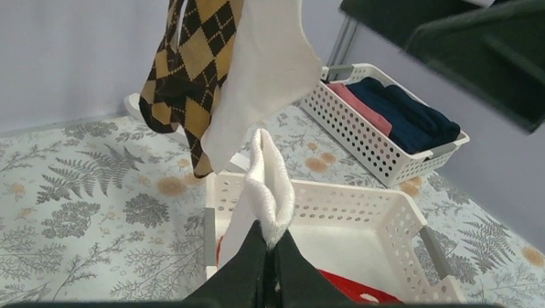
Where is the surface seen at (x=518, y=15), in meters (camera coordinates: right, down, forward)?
(0.111, -0.063, 0.179)

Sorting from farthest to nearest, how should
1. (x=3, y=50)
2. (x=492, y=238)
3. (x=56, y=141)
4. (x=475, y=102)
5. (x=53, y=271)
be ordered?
(x=475, y=102), (x=492, y=238), (x=56, y=141), (x=3, y=50), (x=53, y=271)

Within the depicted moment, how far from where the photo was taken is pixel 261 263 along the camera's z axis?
0.102 meters

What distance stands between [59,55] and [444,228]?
0.664 m

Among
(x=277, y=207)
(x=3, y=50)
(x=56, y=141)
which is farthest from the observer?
(x=56, y=141)

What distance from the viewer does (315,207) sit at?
55.9 cm

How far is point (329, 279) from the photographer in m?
0.507

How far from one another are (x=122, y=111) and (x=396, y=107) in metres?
0.545

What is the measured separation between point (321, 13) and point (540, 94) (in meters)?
0.743

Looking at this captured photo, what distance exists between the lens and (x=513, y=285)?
0.598 metres

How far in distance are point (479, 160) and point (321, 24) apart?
45.1 centimetres

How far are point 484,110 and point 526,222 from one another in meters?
0.239

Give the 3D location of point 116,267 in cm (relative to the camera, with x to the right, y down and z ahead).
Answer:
(-18.2, 13.3, 45.2)

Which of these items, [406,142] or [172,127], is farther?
[406,142]

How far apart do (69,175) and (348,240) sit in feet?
1.337

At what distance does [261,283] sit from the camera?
0.087 meters

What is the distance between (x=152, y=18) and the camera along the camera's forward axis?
0.629 meters

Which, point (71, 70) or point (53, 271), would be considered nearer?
point (53, 271)

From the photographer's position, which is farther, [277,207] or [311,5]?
[311,5]

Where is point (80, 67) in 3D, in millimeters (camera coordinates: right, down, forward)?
(-289, -129, 600)

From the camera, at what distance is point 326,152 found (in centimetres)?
75.0

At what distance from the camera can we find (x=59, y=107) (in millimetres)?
616

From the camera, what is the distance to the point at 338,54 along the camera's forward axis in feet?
3.263
